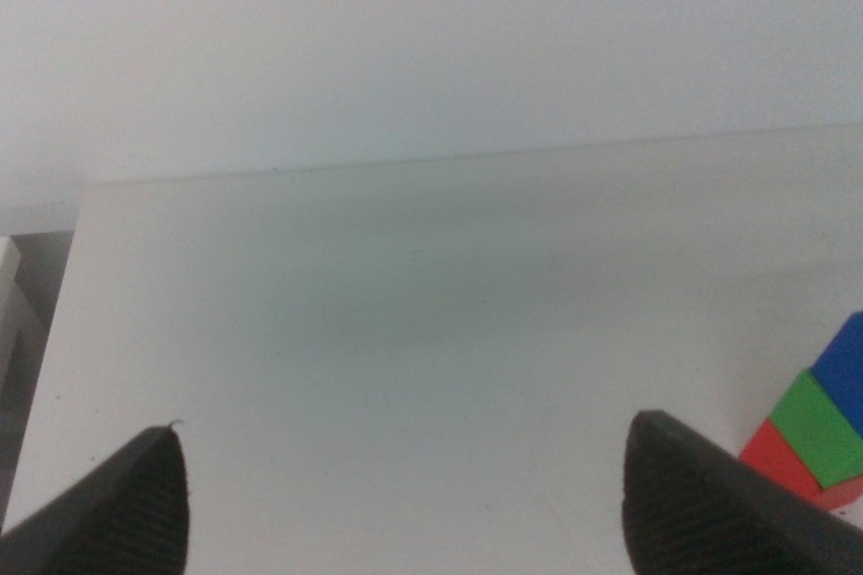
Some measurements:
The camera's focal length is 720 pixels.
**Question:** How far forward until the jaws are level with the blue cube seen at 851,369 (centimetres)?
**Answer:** 22cm

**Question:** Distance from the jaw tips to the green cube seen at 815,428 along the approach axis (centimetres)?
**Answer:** 23cm

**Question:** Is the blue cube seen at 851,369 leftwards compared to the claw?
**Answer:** nope

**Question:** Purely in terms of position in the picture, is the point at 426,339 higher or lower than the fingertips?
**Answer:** higher

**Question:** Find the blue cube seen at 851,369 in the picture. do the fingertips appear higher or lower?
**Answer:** lower

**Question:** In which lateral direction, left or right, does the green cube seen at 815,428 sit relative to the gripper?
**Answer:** right

